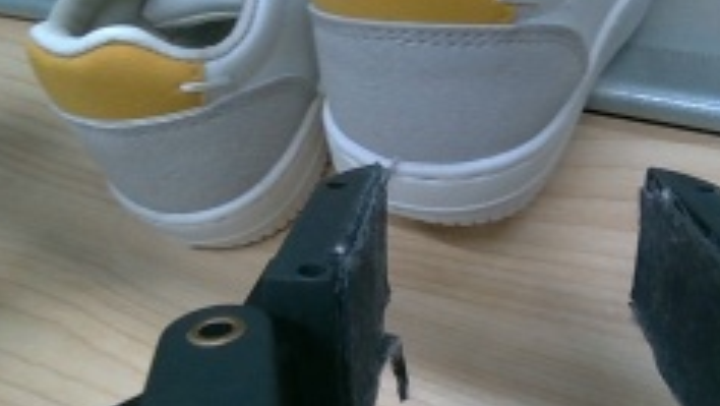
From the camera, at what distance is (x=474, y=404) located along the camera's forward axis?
15.1cm

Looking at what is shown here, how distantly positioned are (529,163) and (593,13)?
4.0cm

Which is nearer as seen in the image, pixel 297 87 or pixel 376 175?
pixel 376 175

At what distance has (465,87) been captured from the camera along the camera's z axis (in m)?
0.14

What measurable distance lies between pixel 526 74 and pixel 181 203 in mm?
92

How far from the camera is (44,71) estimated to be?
0.527 ft

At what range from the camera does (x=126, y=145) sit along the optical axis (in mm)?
162

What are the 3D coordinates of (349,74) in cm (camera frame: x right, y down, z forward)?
(-0.2, -2.8, 14.5)

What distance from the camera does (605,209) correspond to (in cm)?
17.1

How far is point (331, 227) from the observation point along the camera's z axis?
86 mm

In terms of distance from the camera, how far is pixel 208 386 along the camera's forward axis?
6.4 cm

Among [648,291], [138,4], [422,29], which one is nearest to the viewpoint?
[648,291]

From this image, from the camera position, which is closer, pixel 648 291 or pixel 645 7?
pixel 648 291

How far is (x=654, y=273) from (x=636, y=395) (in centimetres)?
6.3

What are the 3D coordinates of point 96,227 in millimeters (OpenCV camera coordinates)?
(-77, 7, 212)

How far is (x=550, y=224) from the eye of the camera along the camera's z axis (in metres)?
0.17

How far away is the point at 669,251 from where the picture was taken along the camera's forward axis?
0.09 meters

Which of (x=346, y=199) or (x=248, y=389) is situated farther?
(x=346, y=199)

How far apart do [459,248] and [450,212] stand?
0.03 m

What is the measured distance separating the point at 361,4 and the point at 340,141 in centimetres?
3.4

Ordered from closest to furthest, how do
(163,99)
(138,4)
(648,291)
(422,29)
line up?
(648,291) < (422,29) < (163,99) < (138,4)

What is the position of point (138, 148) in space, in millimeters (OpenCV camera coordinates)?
(-50, -13, 162)

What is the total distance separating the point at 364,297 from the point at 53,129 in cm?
19.1
